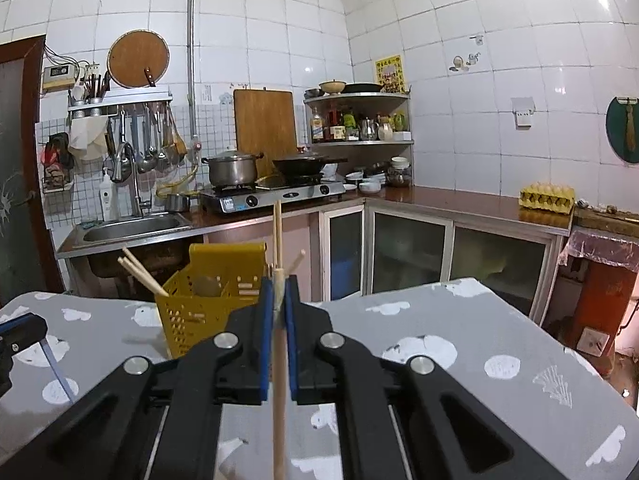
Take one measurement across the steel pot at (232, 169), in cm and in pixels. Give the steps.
True span ≈ 17.5 cm
Edge pixels: (231, 150), (235, 186)
Span in the image = √((235 - 231)² + (186 - 150)²) = 36 px
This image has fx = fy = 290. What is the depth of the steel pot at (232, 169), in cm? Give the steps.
Distance from the camera = focal length · true span / span in the image = 290 · 17.5 / 36 = 141.0 cm
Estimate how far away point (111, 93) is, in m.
1.318
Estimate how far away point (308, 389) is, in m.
0.066
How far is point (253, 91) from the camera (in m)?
1.766
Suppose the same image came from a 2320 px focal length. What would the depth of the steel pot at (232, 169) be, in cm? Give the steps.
Distance from the camera = focal length · true span / span in the image = 2320 · 17.5 / 36 = 1127.8 cm
